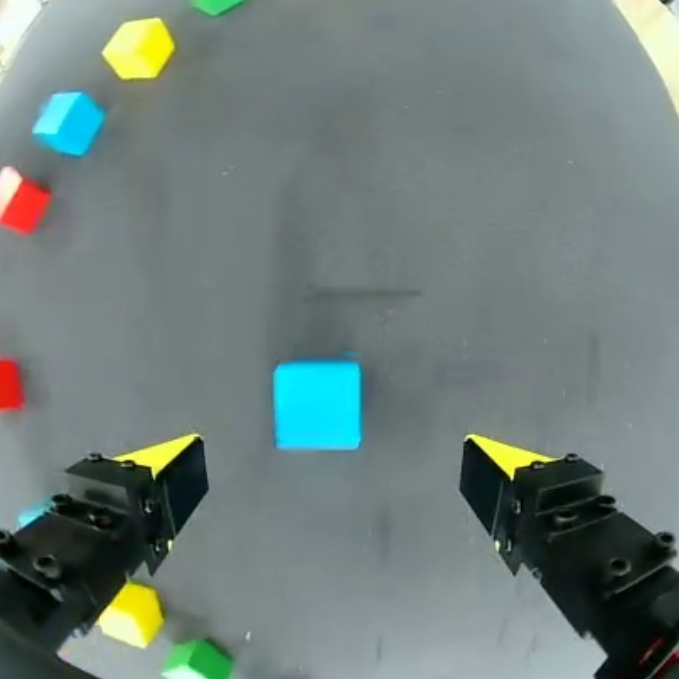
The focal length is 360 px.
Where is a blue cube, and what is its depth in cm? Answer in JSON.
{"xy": [319, 395], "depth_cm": 12.5}
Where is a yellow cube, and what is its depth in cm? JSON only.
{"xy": [139, 49], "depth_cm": 13.9}
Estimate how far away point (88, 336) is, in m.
0.152
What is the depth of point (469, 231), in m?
0.161
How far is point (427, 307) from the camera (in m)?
0.158
